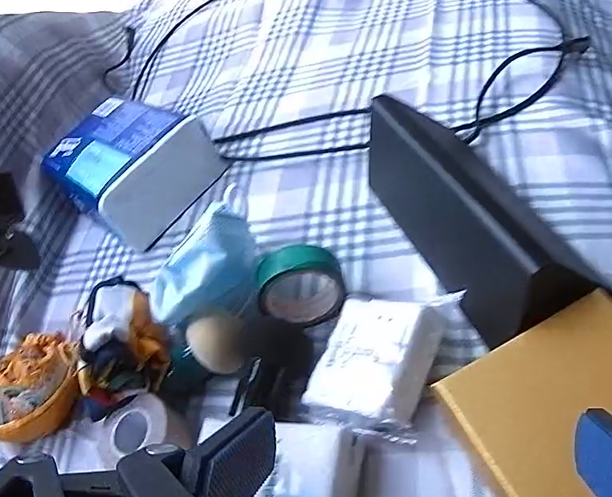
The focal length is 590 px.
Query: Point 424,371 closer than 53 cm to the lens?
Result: Yes
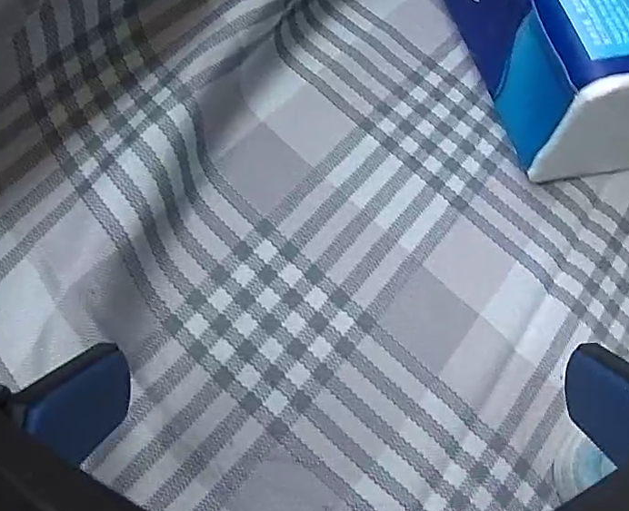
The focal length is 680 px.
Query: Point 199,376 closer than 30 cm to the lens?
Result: Yes
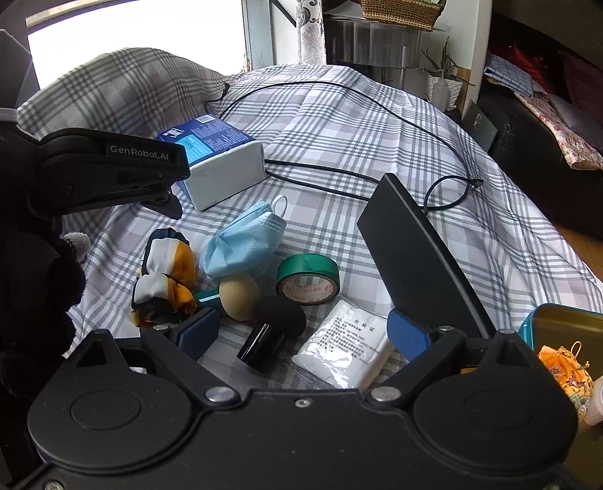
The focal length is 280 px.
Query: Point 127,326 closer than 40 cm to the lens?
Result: Yes
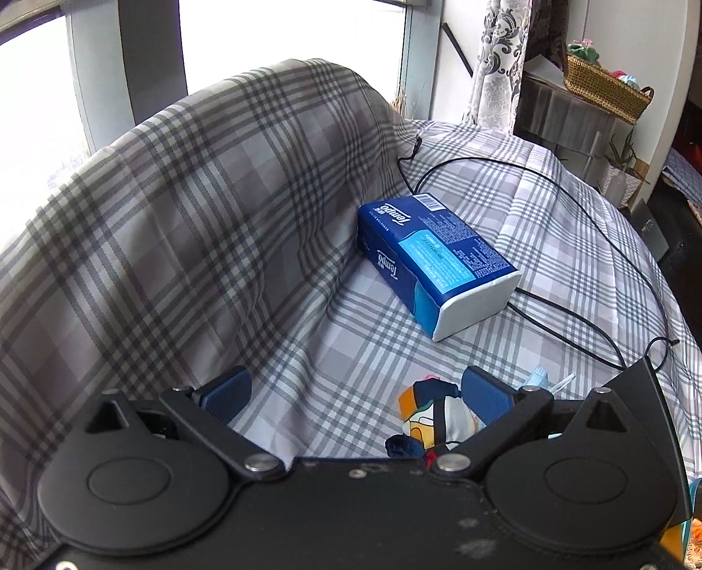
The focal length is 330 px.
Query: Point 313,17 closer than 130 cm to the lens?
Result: Yes
